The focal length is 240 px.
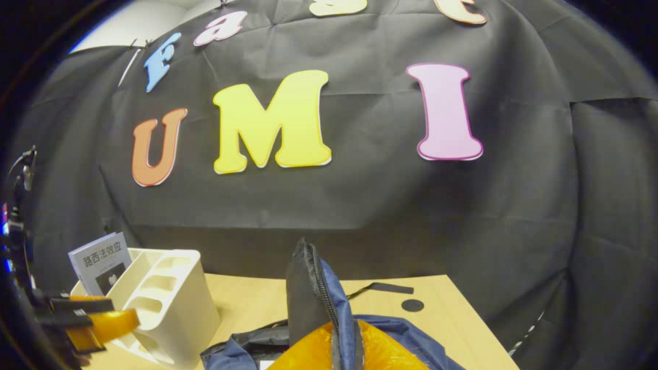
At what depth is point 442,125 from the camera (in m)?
0.508

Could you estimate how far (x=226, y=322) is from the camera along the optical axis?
0.424 meters

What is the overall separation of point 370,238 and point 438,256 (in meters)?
0.204

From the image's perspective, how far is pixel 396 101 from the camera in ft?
1.809

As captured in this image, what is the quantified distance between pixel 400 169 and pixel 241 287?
57.2cm

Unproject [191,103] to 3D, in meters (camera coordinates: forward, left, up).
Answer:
(0.682, 0.462, 0.346)

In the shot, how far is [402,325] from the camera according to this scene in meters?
0.335

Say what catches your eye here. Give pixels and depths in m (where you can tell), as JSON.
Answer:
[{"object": "schoolbag", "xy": [307, 296]}, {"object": "bookshelf", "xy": [172, 303], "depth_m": 0.262}, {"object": "book", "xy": [99, 263]}, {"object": "worktop", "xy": [449, 318], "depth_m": 0.399}]

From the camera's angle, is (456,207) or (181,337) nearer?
(181,337)

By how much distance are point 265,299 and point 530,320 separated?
0.870 metres

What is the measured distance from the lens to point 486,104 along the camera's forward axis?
48.3 cm

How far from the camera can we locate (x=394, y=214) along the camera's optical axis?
575mm

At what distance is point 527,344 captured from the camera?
430mm

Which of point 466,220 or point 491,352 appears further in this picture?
point 466,220

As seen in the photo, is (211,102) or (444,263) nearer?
(444,263)

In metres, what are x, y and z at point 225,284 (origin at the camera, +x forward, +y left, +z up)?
(0.624, 0.327, -0.326)

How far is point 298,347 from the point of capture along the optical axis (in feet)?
0.292

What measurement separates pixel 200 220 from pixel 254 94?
458 mm
